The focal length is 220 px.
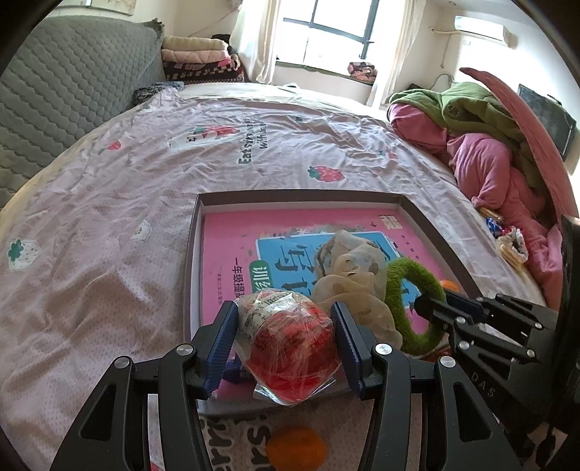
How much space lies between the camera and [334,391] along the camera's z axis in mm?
123

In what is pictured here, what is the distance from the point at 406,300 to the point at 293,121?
549mm

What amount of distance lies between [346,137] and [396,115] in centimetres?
46.0

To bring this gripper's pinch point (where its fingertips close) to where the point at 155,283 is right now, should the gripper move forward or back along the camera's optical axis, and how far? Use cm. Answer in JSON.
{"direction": "forward", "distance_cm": 5.4}

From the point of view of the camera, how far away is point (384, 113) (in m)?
1.22

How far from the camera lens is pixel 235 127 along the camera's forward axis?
0.47m

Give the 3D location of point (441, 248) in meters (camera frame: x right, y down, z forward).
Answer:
(0.211, -0.001, 0.252)

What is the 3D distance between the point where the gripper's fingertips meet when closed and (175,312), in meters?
0.11

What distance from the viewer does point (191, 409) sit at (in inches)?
1.94

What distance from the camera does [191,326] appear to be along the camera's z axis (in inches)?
5.82

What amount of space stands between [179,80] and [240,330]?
1.86 metres

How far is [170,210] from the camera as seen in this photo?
0.821 ft

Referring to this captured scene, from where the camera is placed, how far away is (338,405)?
0.445 ft

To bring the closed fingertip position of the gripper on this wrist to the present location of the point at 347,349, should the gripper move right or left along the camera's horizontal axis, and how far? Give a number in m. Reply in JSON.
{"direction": "right", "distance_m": 0.026}

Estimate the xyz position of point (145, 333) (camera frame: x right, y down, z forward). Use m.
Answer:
(-0.120, 0.072, 0.152)

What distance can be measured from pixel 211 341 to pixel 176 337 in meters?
0.10

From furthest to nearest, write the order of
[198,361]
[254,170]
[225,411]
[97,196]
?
[254,170] → [97,196] → [225,411] → [198,361]

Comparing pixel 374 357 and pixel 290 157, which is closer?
pixel 374 357

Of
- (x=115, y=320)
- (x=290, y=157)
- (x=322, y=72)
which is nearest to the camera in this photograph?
(x=115, y=320)

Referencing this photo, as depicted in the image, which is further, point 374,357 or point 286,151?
point 286,151

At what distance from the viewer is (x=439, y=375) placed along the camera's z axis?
5.7 centimetres

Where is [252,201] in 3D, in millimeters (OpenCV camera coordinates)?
(-42, -59, 270)

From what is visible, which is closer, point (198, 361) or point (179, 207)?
point (198, 361)

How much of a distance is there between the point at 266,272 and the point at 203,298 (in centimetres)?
6.6

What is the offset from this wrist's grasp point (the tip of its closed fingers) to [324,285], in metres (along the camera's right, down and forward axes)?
(0.023, -0.012, 0.004)

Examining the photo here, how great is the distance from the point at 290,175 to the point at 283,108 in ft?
1.52

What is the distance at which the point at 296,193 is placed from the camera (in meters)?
0.28
